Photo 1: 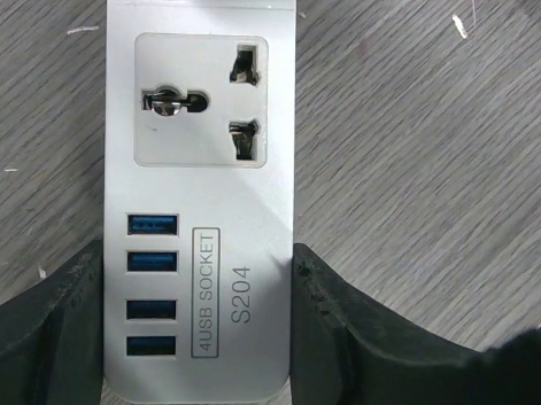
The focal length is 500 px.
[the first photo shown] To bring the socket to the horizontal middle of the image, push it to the right.
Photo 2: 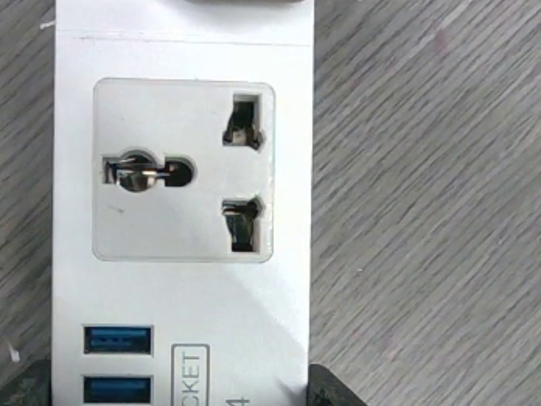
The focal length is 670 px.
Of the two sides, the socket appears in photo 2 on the left.
